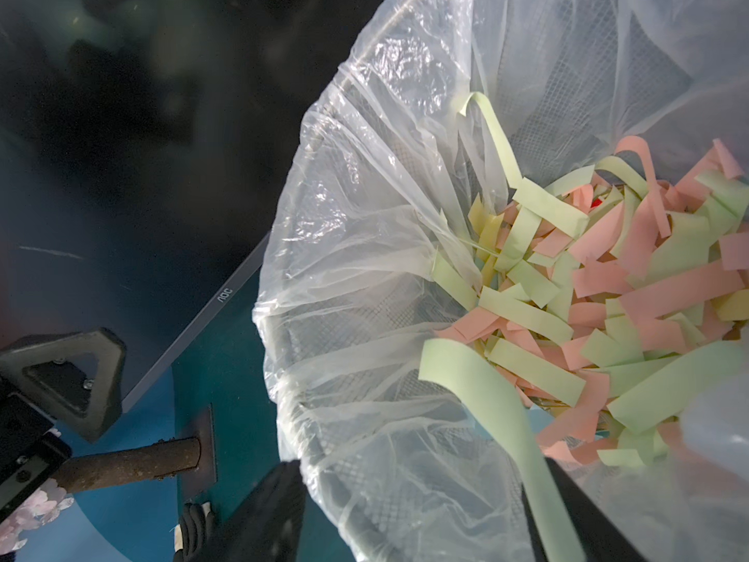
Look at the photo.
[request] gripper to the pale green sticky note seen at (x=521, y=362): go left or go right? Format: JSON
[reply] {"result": "right"}
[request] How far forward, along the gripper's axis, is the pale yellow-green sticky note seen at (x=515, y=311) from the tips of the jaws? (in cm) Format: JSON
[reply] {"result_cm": 17.9}
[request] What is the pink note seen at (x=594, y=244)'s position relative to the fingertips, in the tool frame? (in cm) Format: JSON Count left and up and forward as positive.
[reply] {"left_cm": -13.6, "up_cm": 0.0, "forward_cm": 18.0}
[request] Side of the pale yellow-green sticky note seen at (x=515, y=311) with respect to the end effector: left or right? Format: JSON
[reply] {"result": "right"}
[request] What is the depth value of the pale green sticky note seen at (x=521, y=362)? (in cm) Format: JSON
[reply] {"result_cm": 27.1}
